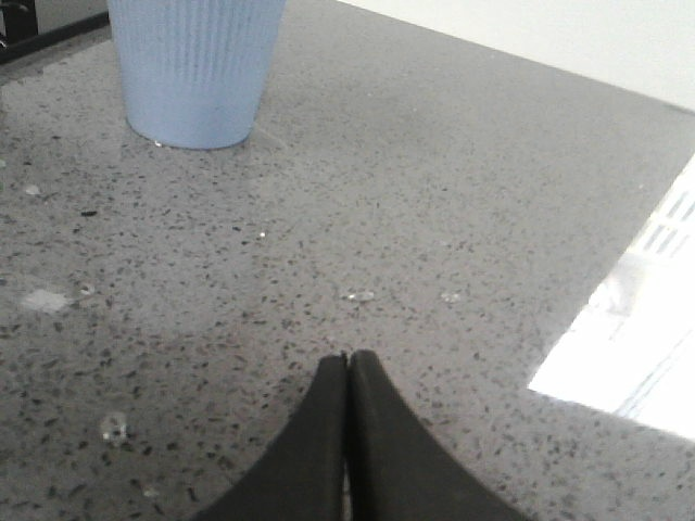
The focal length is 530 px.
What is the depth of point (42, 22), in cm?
29.2
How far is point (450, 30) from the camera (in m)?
0.504
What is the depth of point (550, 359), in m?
0.187
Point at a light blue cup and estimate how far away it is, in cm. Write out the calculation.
Location: (193, 56)
Opposite edges: (122, 74), (265, 74)
Span in pixels = 265 - 122 = 143 px
True span ≈ 5.7 cm
Distance = focal length · true span / span in pixels = 530 · 5.7 / 143 = 21.1 cm
